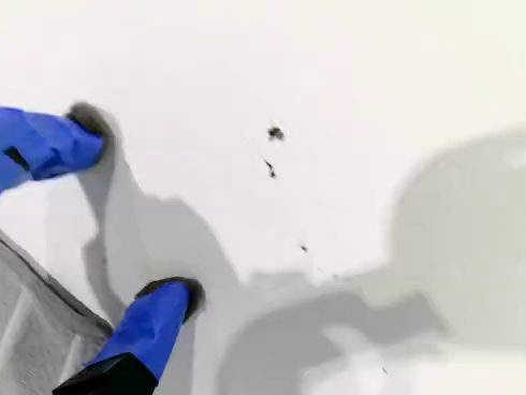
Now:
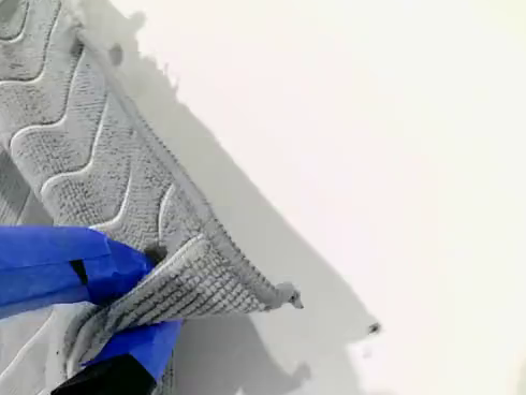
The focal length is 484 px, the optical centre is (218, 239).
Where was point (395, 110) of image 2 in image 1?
out of view
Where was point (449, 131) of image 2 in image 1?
out of view
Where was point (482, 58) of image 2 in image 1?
out of view
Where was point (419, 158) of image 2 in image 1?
out of view
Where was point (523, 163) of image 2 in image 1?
out of view
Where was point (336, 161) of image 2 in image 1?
out of view
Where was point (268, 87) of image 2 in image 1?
out of view
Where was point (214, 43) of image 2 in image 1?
out of view
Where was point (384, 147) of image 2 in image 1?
out of view
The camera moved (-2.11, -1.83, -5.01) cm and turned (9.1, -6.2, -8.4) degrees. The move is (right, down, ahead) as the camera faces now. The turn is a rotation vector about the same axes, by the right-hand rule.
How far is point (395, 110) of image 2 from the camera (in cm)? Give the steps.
In image 1: out of view, so can't triangulate
Estimated depth ≈ 15.6 cm
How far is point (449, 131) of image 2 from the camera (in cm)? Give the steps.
In image 1: out of view, so can't triangulate
Estimated depth ≈ 14.9 cm
